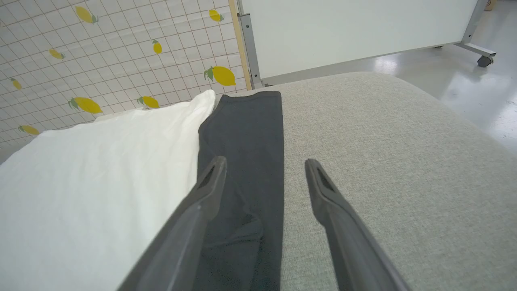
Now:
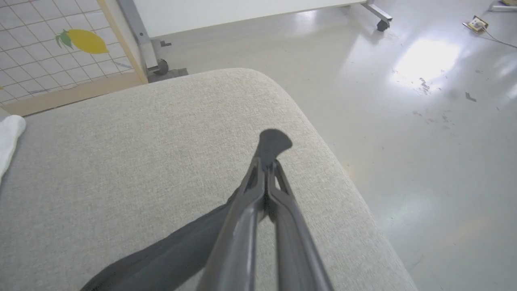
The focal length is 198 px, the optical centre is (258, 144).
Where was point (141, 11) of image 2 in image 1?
[258, 58]
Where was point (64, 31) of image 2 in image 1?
[210, 67]
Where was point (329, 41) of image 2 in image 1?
[424, 77]
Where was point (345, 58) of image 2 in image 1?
[446, 92]
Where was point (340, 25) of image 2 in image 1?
[433, 64]
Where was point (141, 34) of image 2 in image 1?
[255, 75]
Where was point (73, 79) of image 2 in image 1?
hidden
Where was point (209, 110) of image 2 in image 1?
[360, 86]
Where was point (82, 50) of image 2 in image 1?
[218, 82]
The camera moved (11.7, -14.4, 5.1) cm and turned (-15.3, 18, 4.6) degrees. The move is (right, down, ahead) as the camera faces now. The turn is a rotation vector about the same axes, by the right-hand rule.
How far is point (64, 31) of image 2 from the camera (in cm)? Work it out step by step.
In image 1: (210, 67)
Lens distortion: too large to triangulate
Depth ~ 53.5 cm
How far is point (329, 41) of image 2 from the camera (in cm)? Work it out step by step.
In image 1: (424, 77)
Lens distortion: small
Corrected for the turn = (424, 77) rotated by (15.3, -18, -4.6) degrees = (344, 20)
Parallax in y = 20 - 41 = -21 px
Pixels from centre = 20 - 144 = -124 px
Depth = (focal length * move down - pixels from centre * move ahead) / parallax = (198 * (-14.4) - (-124) * 5.1) / (-21) = (-2851.2 - (-632.4)) / (-21) = -2218.8 / (-21) = 105.7 cm
